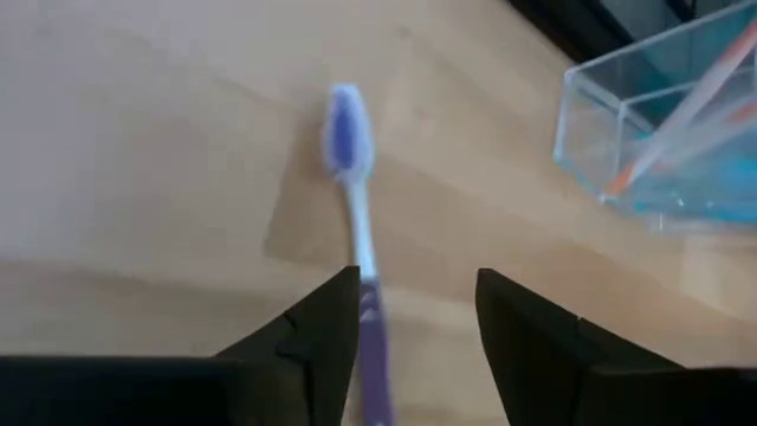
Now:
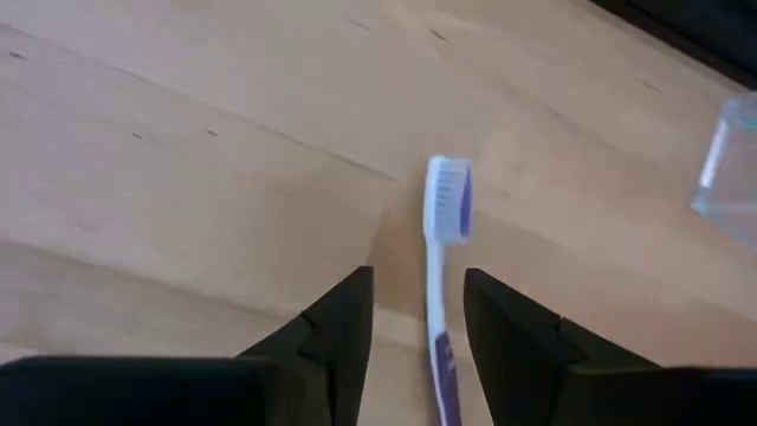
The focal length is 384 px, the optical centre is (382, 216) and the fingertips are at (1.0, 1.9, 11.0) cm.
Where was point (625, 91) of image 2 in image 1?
[497, 50]
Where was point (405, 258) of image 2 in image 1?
[318, 202]
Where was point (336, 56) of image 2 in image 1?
out of view
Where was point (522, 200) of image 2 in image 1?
[421, 143]
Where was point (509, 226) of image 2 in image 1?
[412, 168]
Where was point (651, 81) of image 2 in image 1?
[515, 44]
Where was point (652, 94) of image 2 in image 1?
[516, 55]
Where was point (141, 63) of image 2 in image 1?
out of view
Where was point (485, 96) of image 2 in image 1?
[383, 34]
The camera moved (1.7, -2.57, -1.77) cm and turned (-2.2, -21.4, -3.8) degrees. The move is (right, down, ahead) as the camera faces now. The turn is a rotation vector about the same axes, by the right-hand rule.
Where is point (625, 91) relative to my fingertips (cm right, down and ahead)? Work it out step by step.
Match in image 1: (497, 50)
Lens distortion: small
Corrected for the turn = (497, 50) rotated by (2.2, 21.4, 3.8) degrees = (703, 7)
Shift in y = 7 - 91 = -84 px
Pixels from centre = 7 - 216 = -209 px
Depth = (focal length * move down - pixels from centre * move ahead) / shift = (384 * (-2.57) - (-209) * (-1.77)) / (-84) = (-986.88 - 369.93) / (-84) = -1356.81 / (-84) = 16.2 cm
Right of the camera ≈ 10.4 cm
Down from the camera ≈ -5.3 cm
From the fingertips = (right, down, depth) - fingertips = (10.4, -5.3, 16.2) - (1.0, 1.9, 11.0) = (9.4, -7.2, 5.2) cm
Between the fingers? no
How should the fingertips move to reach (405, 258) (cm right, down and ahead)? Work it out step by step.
Match in image 1: (318, 202)
Lens distortion: small
Corrected for the turn = (318, 202) rotated by (2.2, 21.4, 3.8) degrees = (465, 187)
Shift in y = 187 - 258 = -71 px
Pixels from centre = 187 - 216 = -29 px
Depth = (focal length * move down - pixels from centre * move ahead) / shift = (384 * (-2.57) - (-29) * (-1.77)) / (-71) = (-986.88 - 51.33) / (-71) = -1038.21 / (-71) = 14.6 cm
Right of the camera = (x - centre x) * depth / focal length = (405 - 382) * 14.6 / 384 = 0.9 cm
Down from the camera = (y - centre y) * depth / focal length = (258 - 216) * 14.6 / 384 = 1.6 cm
From the fingertips = (right, down, depth) - fingertips = (0.9, 1.6, 14.6) - (1.0, 1.9, 11.0) = (-0.1, -0.3, 3.6) cm
Between the fingers? no
